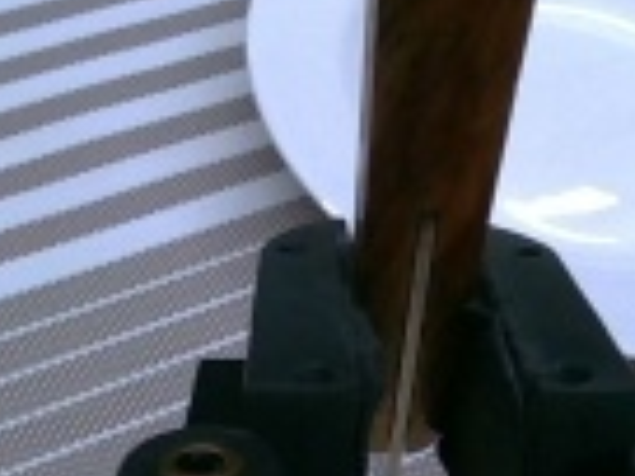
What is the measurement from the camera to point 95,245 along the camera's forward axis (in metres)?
0.289

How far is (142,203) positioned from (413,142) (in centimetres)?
22.5

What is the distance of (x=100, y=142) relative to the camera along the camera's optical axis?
31.2 centimetres

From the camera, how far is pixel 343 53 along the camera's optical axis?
0.307 meters

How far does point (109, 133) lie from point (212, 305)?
7.2 centimetres

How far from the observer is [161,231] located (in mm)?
293

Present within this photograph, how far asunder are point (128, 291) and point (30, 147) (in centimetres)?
6.3

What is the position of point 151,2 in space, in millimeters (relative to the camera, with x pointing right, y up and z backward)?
(-58, 82, -354)

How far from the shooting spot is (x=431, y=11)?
0.074 m

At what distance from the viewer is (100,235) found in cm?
29.1

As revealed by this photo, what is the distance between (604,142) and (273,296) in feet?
0.814

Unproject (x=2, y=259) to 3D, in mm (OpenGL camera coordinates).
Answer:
(-89, -6, -284)

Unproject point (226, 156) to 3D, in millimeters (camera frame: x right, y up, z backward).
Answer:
(-28, 25, -313)

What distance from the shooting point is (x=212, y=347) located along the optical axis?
0.891 ft

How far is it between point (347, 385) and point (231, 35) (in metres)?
0.283

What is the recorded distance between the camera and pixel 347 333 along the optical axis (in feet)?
0.280

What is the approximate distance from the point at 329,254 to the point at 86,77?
0.810 ft

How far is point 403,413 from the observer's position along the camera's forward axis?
3.91 inches
